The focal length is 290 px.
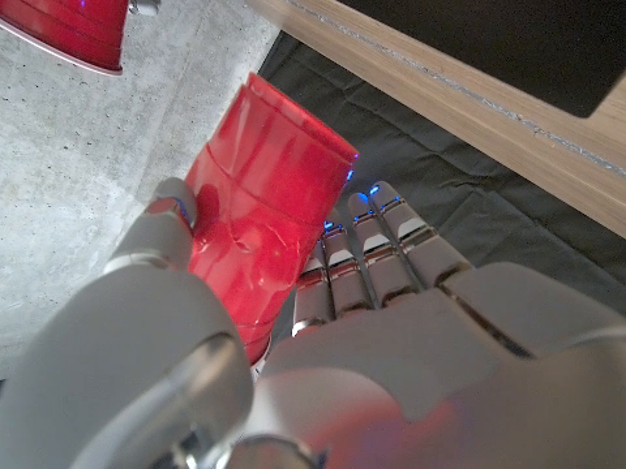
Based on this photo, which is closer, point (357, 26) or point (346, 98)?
point (357, 26)

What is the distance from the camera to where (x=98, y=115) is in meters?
0.834

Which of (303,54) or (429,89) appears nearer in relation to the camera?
(429,89)

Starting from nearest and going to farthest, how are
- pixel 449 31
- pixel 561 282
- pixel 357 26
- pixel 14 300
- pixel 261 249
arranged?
pixel 261 249 → pixel 449 31 → pixel 357 26 → pixel 561 282 → pixel 14 300

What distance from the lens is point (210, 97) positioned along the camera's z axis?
1.025m

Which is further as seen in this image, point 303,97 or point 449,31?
point 303,97

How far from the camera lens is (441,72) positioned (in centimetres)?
40.6

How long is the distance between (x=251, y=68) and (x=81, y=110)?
1.774 feet

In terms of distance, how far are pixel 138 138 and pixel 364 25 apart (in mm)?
816

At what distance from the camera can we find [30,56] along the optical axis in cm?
67.6

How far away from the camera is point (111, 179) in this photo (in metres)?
0.959

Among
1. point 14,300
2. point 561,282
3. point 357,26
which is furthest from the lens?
point 14,300

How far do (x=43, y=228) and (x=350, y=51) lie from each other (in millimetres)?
1023

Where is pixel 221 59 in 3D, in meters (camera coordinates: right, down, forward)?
(-0.305, -0.532, 0.973)

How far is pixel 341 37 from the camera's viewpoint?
0.576m

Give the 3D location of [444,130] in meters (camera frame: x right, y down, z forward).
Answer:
(0.302, -0.219, 0.677)

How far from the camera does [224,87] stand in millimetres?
1041

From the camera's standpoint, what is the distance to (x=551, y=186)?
52.7cm

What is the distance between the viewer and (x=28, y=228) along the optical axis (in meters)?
0.878

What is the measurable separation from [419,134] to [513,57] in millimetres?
642

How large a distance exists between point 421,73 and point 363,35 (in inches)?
4.53

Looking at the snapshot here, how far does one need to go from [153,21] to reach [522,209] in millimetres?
1006

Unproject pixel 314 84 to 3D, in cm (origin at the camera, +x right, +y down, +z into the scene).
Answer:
(0.6, -40.9, 87.1)
